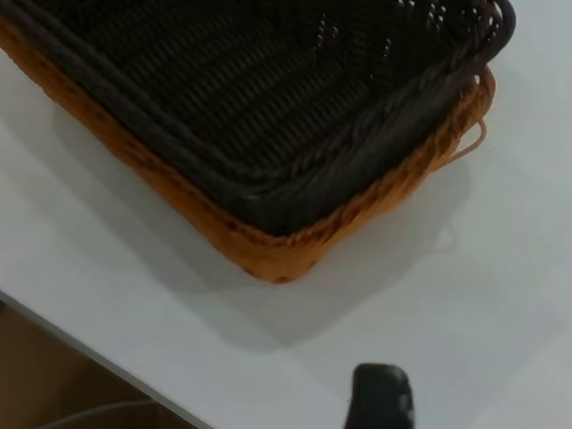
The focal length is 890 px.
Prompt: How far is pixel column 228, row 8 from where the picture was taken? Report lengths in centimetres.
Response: 62.0 cm

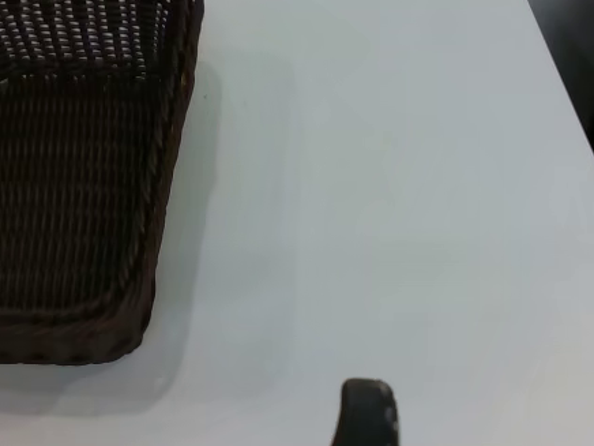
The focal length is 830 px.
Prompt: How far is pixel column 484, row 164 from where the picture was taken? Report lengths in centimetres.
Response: 60.2 cm

